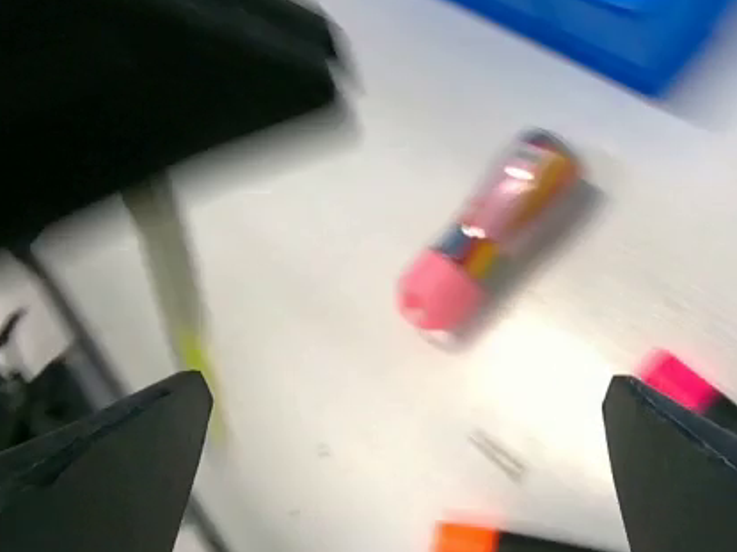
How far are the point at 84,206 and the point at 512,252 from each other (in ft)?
0.999

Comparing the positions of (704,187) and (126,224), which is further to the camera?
(126,224)

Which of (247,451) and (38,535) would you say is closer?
(38,535)

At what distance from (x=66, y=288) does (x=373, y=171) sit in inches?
11.95

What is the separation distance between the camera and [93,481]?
0.105 metres

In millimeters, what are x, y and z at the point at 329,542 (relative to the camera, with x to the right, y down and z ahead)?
(-23, 155, 402)

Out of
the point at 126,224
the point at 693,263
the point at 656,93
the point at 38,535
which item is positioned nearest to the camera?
the point at 38,535

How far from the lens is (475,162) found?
0.466 meters

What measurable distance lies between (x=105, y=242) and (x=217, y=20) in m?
0.551

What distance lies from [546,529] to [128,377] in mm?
339

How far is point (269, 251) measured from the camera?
525mm

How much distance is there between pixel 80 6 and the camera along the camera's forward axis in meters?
0.108

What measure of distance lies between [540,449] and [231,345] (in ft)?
0.783

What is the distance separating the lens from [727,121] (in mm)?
389

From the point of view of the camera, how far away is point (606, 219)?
40.1cm

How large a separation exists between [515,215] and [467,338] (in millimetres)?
78

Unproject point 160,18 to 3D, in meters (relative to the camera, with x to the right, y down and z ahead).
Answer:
(-0.032, -0.039, 0.111)

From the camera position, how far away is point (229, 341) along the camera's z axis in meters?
0.506

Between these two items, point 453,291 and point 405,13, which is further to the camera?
point 405,13

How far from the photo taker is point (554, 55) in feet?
1.547

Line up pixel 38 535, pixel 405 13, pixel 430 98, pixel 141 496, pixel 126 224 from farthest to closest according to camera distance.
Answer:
pixel 126 224, pixel 405 13, pixel 430 98, pixel 141 496, pixel 38 535

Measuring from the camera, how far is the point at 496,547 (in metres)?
0.339

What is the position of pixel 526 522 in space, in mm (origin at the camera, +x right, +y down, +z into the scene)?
(82, 128, 351)
